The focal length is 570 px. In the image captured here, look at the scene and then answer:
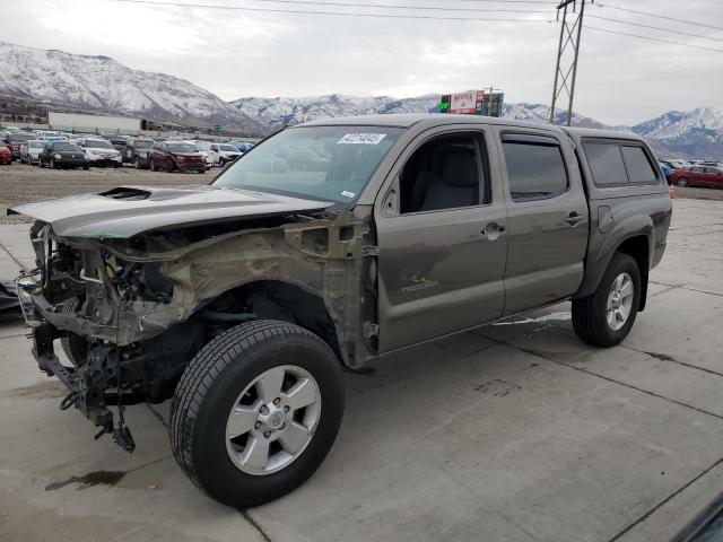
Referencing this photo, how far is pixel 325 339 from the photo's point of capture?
3.20 m

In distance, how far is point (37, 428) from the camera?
3.38 m

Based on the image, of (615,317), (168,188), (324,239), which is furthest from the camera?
(615,317)

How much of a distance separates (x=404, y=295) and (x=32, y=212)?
1.97m

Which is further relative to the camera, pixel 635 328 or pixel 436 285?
pixel 635 328

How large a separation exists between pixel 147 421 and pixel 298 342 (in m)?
1.45

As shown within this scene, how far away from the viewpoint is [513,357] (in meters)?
4.79

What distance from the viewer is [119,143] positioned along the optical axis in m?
38.4

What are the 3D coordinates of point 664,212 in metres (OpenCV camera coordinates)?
(2.79, -0.54, 5.26)

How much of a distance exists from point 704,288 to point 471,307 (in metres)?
5.44

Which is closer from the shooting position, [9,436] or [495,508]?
[495,508]

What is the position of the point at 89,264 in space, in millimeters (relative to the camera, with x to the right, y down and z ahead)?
(-1340, -31, 2816)

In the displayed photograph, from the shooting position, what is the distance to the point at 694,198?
25.9 meters

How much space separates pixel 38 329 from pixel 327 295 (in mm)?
1641

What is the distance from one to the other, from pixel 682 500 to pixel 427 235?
6.12 ft

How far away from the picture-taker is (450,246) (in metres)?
3.36

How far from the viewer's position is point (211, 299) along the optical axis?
8.59 feet

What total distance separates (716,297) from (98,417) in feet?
23.3

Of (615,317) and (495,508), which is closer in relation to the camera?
(495,508)

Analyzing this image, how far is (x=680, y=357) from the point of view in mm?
4879

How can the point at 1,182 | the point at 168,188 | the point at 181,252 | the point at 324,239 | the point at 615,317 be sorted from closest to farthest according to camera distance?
1. the point at 181,252
2. the point at 324,239
3. the point at 168,188
4. the point at 615,317
5. the point at 1,182

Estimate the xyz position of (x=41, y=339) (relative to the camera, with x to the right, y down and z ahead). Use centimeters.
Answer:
(-179, 38, 318)

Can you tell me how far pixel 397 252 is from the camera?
10.2 feet
